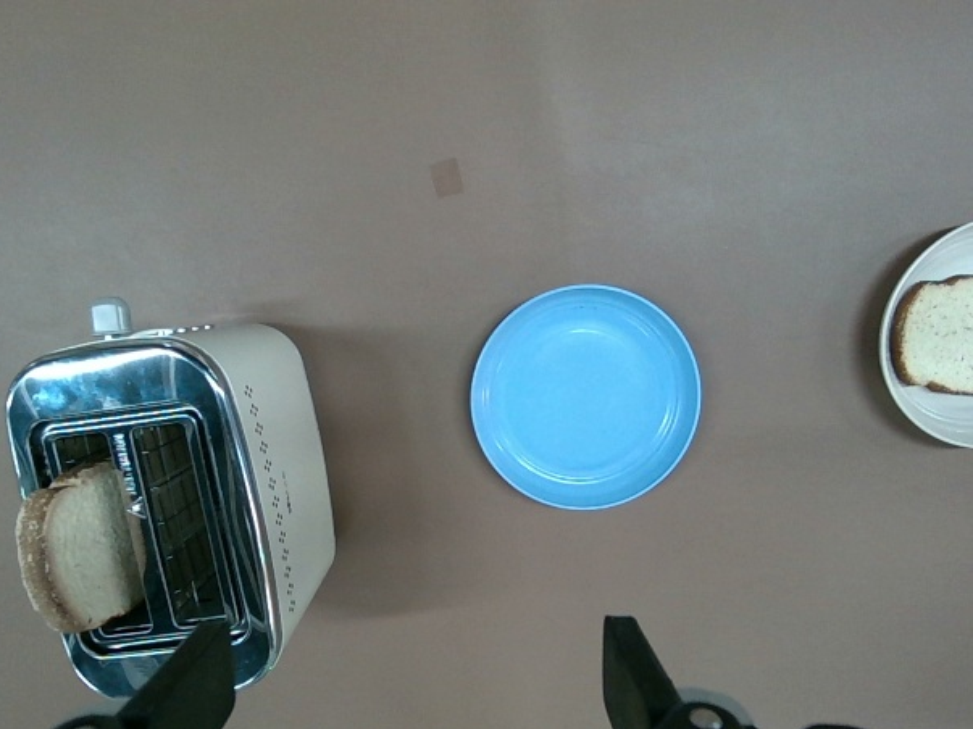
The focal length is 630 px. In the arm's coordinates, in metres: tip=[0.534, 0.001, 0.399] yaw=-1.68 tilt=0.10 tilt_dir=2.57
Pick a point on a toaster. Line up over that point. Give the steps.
Toaster: at (200, 410)
Spot straight below the gripper: (470, 384)
Error right in the picture ≈ -0.163 m
Error up in the picture ≈ 0.013 m, ignoring height (the point only appears below the landing spot because of the viewpoint)
Picture right, in the arm's axes = (cos(yaw), sin(yaw)) = (cos(-1.68), sin(-1.68)) = (-0.109, -0.994)
Picture up, in the arm's axes = (-sin(yaw), cos(yaw)) = (0.994, -0.109)
Move = error right × picture right + error up × picture up = -0.163 × (-0.109, -0.994) + 0.013 × (0.994, -0.109) = (0.031, 0.161) m
Target = tip + move = (0.534, 0.001) + (0.031, 0.161) = (0.565, 0.162) m
Distance to move = √(0.031² + 0.161²) = 0.164 m
Lined up to begin with (within 0.02 m)? 0.164 ≥ 0.02, so no
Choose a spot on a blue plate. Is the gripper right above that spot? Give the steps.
Blue plate: at (588, 378)
Spot straight below the gripper: (470, 384)
Error right in the picture ≈ 0.103 m
Error up in the picture ≈ 0.001 m
Picture right, in the arm's axes = (cos(yaw), sin(yaw)) = (cos(-1.68), sin(-1.68)) = (-0.109, -0.994)
Picture up, in the arm's axes = (-sin(yaw), cos(yaw)) = (0.994, -0.109)
Move = error right × picture right + error up × picture up = 0.103 × (-0.109, -0.994) + 0.001 × (0.994, -0.109) = (-0.010, -0.102) m
Target = tip + move = (0.534, 0.001) + (-0.010, -0.102) = (0.524, -0.101) m
Distance to move = √((-0.010)² + (-0.102)²) = 0.102 m
Lined up (within 0.02 m)? 0.102 ≥ 0.02, so no
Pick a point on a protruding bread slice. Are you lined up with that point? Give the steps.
Protruding bread slice: at (78, 539)
Spot straight below the gripper: (470, 384)
Error right in the picture ≈ -0.237 m
Error up in the picture ≈ -0.062 m
Picture right, in the arm's axes = (cos(yaw), sin(yaw)) = (cos(-1.68), sin(-1.68)) = (-0.109, -0.994)
Picture up, in the arm's axes = (-sin(yaw), cos(yaw)) = (0.994, -0.109)
Move = error right × picture right + error up × picture up = -0.237 × (-0.109, -0.994) + (-0.062) × (0.994, -0.109) = (-0.036, 0.242) m
Target = tip + move = (0.534, 0.001) + (-0.036, 0.242) = (0.498, 0.243) m
Distance to move = √((-0.036)² + 0.242²) = 0.245 m
Lined up (within 0.02 m)? 0.245 ≥ 0.02, so no
